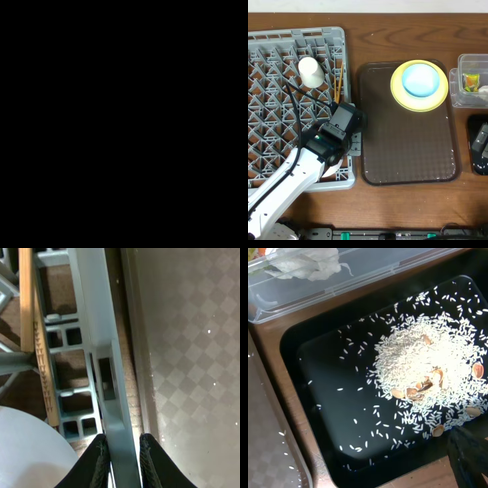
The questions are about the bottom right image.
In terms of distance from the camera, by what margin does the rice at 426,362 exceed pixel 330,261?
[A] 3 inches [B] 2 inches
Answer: [B]
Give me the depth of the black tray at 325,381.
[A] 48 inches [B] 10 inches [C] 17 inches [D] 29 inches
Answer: [B]
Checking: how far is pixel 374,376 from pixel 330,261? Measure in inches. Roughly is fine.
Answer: 5 inches
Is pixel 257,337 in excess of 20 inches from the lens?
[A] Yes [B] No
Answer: [B]
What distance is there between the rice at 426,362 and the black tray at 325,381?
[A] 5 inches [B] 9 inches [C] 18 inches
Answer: [A]
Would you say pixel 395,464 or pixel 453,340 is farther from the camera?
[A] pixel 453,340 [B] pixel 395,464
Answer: [A]
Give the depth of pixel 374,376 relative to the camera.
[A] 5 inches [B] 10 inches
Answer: [B]
